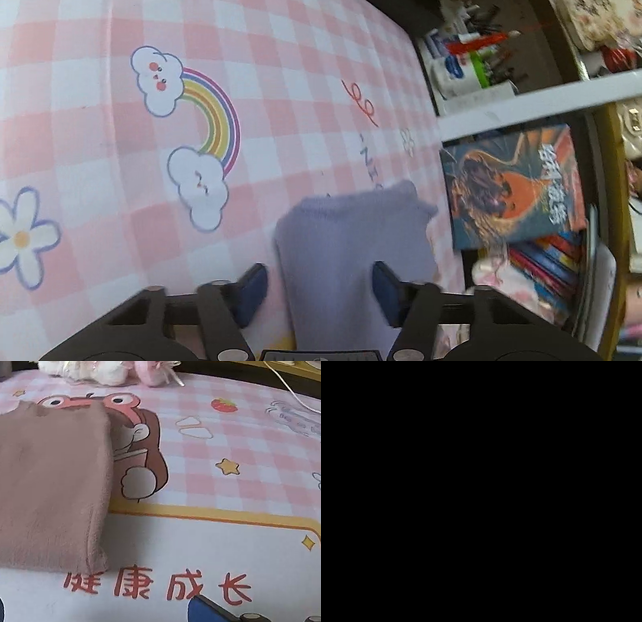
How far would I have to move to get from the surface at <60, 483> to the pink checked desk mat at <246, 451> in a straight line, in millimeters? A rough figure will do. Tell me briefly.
Best guess: 204 millimeters.
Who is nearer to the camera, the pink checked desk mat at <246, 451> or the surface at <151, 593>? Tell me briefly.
The surface at <151, 593>, it seems.
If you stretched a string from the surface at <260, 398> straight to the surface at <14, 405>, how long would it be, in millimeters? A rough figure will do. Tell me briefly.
Approximately 363 millimeters.
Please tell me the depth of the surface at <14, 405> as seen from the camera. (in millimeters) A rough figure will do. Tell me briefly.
About 381 millimeters from the camera.
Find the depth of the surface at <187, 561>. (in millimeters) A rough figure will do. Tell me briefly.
It's about 220 millimeters away.
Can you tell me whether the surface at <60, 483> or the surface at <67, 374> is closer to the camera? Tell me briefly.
Closer: the surface at <60, 483>
